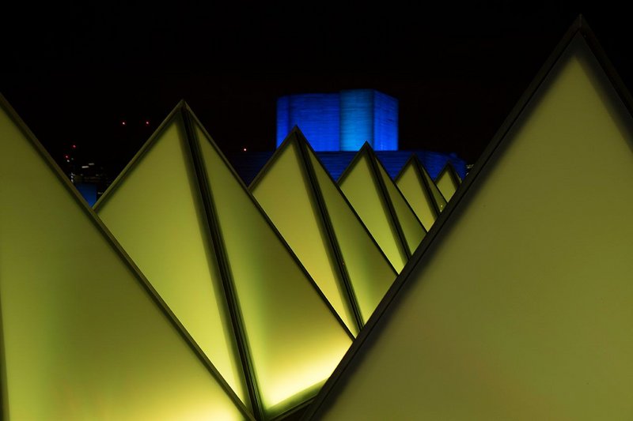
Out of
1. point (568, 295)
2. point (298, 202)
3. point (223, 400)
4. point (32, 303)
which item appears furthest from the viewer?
point (298, 202)

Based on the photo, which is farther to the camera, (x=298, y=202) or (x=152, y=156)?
(x=298, y=202)

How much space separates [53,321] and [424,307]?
5.12 ft

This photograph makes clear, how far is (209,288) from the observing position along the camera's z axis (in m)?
4.20

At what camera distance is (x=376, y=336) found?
237 cm

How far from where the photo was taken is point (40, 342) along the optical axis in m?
2.69

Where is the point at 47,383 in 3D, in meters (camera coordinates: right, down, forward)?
(-1.09, 0.71, 2.66)

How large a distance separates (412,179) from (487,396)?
10729 millimetres

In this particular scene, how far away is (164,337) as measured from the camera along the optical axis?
10.6ft

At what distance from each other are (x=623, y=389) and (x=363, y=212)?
6880mm

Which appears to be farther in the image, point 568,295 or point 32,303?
point 32,303

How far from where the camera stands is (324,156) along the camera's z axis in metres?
23.7

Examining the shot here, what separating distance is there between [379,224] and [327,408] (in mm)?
6625

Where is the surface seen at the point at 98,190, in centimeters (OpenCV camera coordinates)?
(-870, -79, 2603)

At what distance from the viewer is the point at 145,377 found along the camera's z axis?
3076 millimetres

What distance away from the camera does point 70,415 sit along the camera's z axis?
2.69 m

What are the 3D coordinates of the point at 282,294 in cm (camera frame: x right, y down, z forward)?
(-25, 60, 465)

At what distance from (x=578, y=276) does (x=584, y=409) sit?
440 millimetres

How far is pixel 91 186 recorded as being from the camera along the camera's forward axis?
20.2 m

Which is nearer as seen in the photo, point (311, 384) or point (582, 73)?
point (582, 73)

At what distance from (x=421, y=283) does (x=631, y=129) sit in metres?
0.91

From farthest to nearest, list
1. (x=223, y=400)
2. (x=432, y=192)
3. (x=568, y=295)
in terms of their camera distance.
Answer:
1. (x=432, y=192)
2. (x=223, y=400)
3. (x=568, y=295)

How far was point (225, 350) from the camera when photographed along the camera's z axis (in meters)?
4.05
